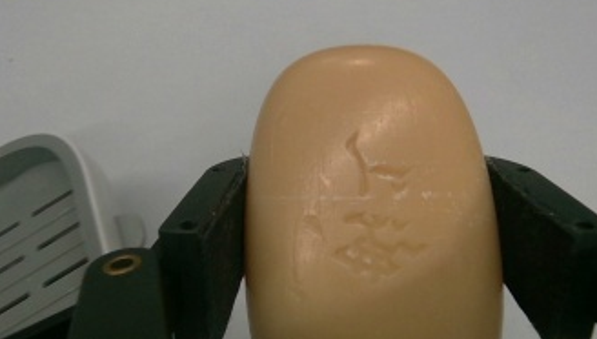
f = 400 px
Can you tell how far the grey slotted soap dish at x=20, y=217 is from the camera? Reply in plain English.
Around 0.175 m.

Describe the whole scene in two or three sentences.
A tan, rounded bar of soap with worn characters pressed into its face sits between two dark gripper fingers. Part of a grey dish with slots is visible at the left edge. The background is a plain, pale grey surface.

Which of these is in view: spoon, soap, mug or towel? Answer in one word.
Soap

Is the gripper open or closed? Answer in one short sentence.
The gripper is closed around an object.

